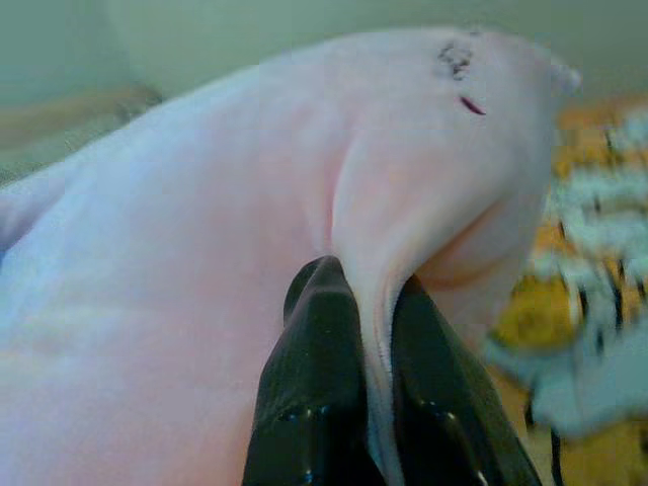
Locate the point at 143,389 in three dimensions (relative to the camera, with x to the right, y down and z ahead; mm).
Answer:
(-41, 34, 92)

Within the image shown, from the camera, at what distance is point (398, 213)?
0.282 feet

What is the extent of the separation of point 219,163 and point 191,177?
1.0cm

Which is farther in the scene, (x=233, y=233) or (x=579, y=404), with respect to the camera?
(x=579, y=404)

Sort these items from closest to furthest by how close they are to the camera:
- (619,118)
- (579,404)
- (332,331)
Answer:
(332,331), (579,404), (619,118)

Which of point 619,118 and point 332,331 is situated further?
point 619,118

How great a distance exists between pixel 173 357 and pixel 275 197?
0.173ft

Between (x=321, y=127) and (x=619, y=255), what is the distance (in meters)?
0.48

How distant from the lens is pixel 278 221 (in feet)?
0.39

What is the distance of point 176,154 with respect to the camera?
0.468 ft

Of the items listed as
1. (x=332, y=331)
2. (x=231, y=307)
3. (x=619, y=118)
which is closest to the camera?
(x=332, y=331)

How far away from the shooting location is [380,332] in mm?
67

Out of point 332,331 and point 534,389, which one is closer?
point 332,331

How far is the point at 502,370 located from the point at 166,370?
14.21 inches

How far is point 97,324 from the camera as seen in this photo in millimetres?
108

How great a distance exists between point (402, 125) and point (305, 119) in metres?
0.04

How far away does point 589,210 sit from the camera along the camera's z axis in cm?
57.5

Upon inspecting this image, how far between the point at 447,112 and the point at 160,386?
105 mm

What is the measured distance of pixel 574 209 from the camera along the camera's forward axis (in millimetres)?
590

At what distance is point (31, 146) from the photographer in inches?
38.85

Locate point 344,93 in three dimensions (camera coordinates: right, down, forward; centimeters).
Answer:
(0.6, -5.0, 13.9)

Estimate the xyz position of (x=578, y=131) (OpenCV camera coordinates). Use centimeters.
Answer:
(53.2, -23.0, 86.0)

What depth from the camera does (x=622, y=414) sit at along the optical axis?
306 mm
